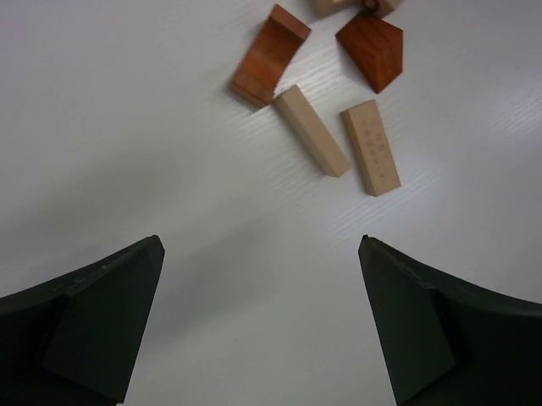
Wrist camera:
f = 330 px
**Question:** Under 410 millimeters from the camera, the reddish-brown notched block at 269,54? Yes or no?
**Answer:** Yes

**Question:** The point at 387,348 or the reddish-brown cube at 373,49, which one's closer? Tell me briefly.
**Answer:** The point at 387,348 is nearer the lens.

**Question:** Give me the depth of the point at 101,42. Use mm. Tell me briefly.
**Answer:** Looks like 223 millimeters.

